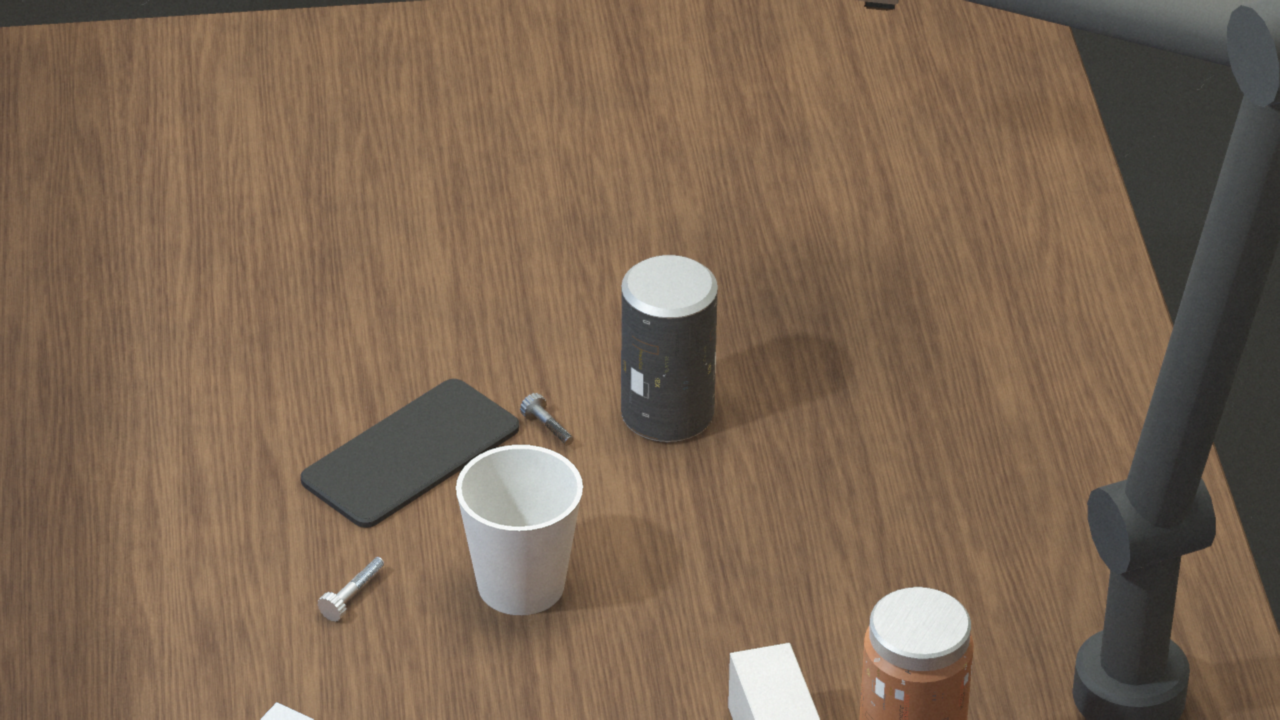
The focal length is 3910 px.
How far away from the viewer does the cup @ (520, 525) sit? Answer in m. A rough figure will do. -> 2.6 m
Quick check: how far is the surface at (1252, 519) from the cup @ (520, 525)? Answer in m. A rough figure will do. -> 1.4 m
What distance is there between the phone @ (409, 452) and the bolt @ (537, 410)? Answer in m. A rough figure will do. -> 0.1 m
